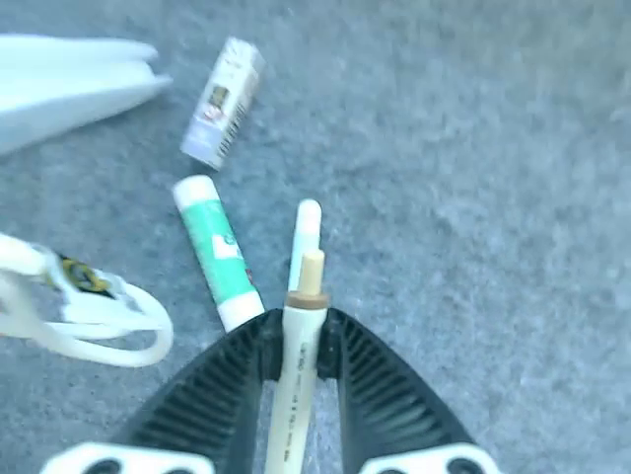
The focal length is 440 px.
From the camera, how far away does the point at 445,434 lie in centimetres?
8.3

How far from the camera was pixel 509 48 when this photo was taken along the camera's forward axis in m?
0.214

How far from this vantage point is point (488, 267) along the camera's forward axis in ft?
0.665

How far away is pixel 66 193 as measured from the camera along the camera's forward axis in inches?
9.54

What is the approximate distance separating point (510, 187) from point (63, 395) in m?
0.244

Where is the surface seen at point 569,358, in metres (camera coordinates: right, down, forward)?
(0.105, 0.053, 0.193)

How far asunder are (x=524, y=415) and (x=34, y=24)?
335 mm

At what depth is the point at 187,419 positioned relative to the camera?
0.086 metres

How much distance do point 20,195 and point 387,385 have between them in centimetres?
24.4

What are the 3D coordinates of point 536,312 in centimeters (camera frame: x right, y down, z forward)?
(9.3, 3.3, 19.7)

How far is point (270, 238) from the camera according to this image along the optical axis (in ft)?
0.725

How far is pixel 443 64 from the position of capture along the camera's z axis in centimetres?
21.8

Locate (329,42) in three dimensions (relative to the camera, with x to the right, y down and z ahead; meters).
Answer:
(0.001, -0.100, 0.229)

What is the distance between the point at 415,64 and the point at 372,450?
0.190m

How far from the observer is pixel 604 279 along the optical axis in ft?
0.641

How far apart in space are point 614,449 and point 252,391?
17.1cm

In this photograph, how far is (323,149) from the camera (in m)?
0.222

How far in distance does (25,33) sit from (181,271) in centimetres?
17.6
